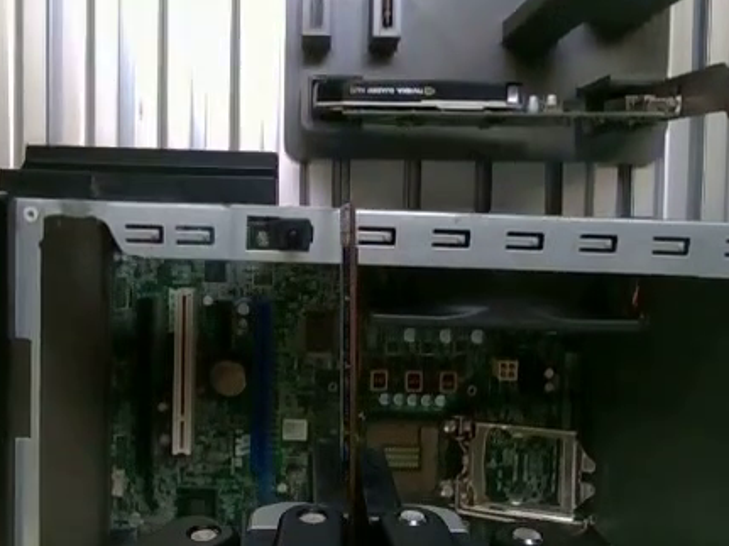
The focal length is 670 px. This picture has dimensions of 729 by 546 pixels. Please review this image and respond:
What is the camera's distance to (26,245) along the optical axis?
0.19m

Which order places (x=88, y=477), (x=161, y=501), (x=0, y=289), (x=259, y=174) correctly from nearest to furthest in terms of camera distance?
1. (x=0, y=289)
2. (x=259, y=174)
3. (x=88, y=477)
4. (x=161, y=501)

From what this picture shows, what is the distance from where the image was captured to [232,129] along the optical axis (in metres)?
0.36

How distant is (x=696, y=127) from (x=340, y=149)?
0.650 feet

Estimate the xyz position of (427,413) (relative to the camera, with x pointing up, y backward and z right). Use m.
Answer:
(-0.076, -0.366, 0.033)

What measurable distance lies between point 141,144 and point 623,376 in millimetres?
273

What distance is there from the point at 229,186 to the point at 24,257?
0.218ft

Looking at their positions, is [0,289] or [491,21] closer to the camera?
[0,289]

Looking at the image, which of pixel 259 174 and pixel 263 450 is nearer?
pixel 259 174

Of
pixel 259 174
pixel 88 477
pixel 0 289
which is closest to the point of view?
pixel 0 289

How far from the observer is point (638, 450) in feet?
1.02

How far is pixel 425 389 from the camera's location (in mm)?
366

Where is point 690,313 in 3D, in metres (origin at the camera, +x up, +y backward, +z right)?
(-0.016, -0.272, 0.126)

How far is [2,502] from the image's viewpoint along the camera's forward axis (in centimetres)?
19.6

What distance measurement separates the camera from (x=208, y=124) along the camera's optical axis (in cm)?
35.8

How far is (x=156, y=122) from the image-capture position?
35.5 cm

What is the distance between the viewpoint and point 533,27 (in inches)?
13.23

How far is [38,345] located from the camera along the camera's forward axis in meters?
0.20

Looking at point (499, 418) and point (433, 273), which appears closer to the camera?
point (433, 273)

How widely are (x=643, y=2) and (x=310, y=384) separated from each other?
25.9cm

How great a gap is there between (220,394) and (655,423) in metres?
0.21

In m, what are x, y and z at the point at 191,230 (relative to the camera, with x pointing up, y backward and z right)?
(0.012, -0.193, -0.051)

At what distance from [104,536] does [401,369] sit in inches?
7.12
